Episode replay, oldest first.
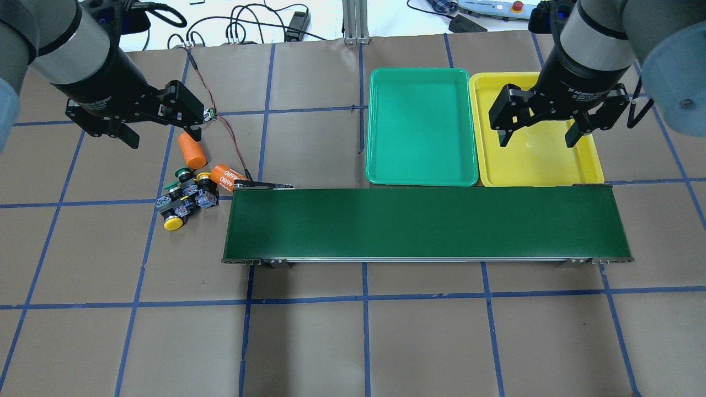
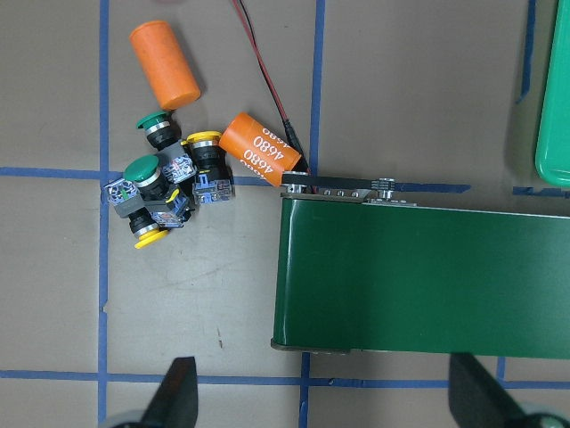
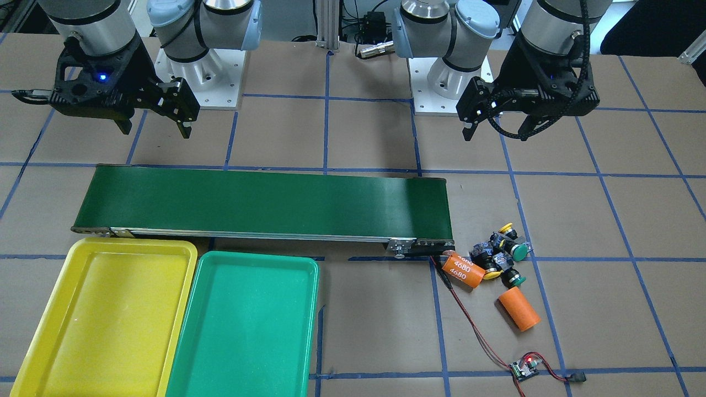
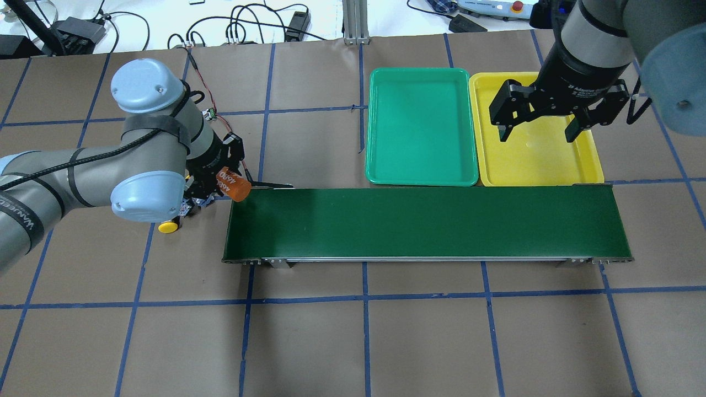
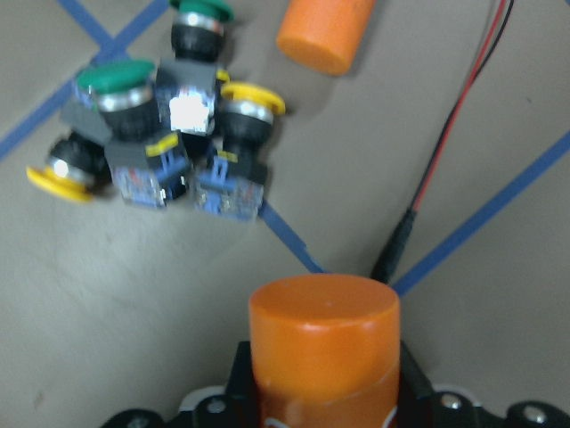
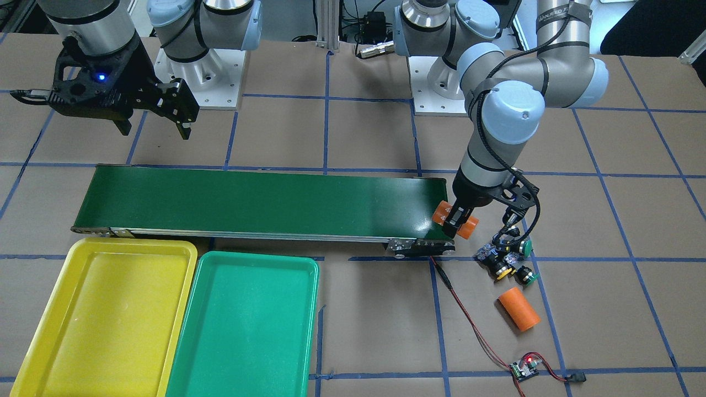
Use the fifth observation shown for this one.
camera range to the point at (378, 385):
0.119 meters
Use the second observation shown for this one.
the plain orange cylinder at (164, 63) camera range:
0.422 meters
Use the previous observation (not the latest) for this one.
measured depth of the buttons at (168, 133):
0.226 meters
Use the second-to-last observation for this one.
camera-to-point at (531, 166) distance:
0.268 meters
